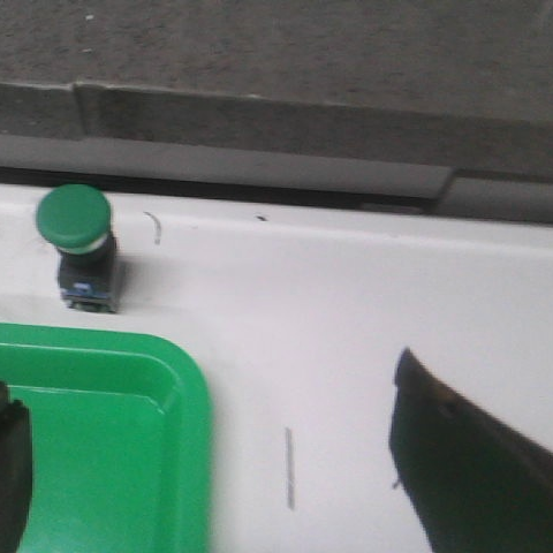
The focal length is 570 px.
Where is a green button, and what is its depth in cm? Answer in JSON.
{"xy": [74, 213], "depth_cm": 27.7}
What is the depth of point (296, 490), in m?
0.28
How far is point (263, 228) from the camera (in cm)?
36.9
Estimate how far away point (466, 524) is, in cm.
8.8
